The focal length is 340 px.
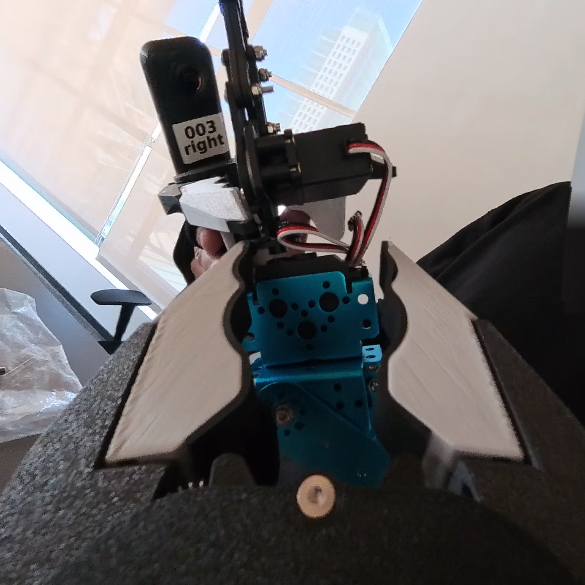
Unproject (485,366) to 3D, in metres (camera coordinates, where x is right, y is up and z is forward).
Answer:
(0.045, -0.017, 0.075)

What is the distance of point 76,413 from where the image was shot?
0.239 ft

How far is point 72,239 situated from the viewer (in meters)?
2.463

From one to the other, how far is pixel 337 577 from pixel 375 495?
1.2cm

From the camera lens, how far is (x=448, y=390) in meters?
0.071

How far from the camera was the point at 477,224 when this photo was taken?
0.351 metres

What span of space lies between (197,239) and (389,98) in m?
1.660

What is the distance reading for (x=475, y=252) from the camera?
32.3 centimetres

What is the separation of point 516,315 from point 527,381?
237 mm

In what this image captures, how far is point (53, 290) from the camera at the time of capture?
2.487 m

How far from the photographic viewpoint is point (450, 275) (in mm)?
333

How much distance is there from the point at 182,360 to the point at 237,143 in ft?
0.271

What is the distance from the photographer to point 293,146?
0.124m

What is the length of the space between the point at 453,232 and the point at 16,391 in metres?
1.493

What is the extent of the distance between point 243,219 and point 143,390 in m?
0.080

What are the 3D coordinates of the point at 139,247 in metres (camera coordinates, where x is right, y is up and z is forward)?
(-0.947, 0.298, 2.238)

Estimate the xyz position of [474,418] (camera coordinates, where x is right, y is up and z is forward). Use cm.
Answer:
(3.6, -2.5, 6.5)

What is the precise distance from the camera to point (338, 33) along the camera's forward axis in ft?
5.532
